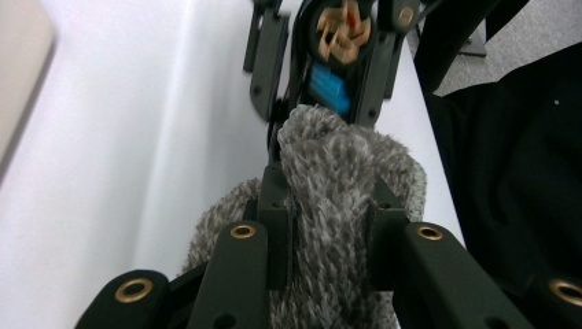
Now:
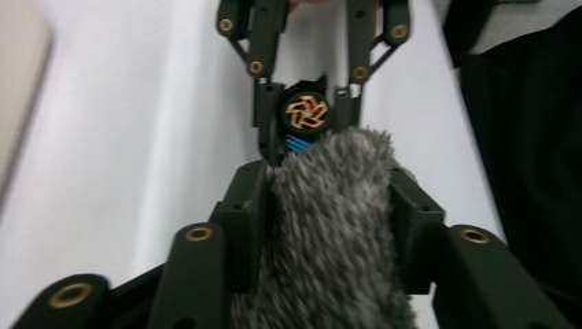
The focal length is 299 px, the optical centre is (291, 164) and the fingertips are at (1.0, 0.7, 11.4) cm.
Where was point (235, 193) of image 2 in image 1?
[270, 192]
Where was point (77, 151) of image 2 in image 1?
[74, 152]
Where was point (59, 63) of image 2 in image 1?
[59, 63]
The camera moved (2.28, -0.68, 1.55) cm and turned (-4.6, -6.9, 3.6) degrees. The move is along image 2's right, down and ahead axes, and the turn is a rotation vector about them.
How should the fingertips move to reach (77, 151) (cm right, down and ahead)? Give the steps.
Match in image 1: (74, 152)
Lens distortion: small
Corrected for the turn = (74, 152) rotated by (4.6, 6.9, -3.6) degrees = (123, 141)
Shift in x = 123 - 77 = 46 px
Pixels from centre = 123 - 291 = -168 px
Depth = (focal length * move right - pixels from centre * move ahead) / shift = (299 * 2.28 - (-168) * 1.55) / 46 = (681.72 - (-260.4)) / 46 = 942.12 / 46 = 20.5 cm
Right of the camera = (x - centre x) * depth / focal length = (77 - 291) * 20.5 / 299 = -14.7 cm
Down from the camera = (y - centre y) * depth / focal length = (151 - 164) * 20.5 / 299 = -0.9 cm
From the fingertips = (right, down, depth) - fingertips = (-14.7, -0.9, 20.5) - (1.0, 0.7, 11.4) = (-15.7, -1.6, 9.1) cm
Between the fingers? no
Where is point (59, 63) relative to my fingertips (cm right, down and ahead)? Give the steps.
Match in image 1: (59, 63)
Lens distortion: small
Corrected for the turn = (59, 63) rotated by (4.6, 6.9, -3.6) degrees = (101, 58)
Shift in x = 101 - 59 = 42 px
Pixels from centre = 101 - 291 = -190 px
Depth = (focal length * move right - pixels from centre * move ahead) / shift = (299 * 2.28 - (-190) * 1.55) / 42 = (681.72 - (-294.5)) / 42 = 976.22 / 42 = 23.2 cm
Right of the camera: about -18.2 cm
Down from the camera: about -7.9 cm
From the fingertips = (right, down, depth) - fingertips = (-18.2, -7.9, 23.2) - (1.0, 0.7, 11.4) = (-19.2, -8.6, 11.8) cm
Between the fingers? no
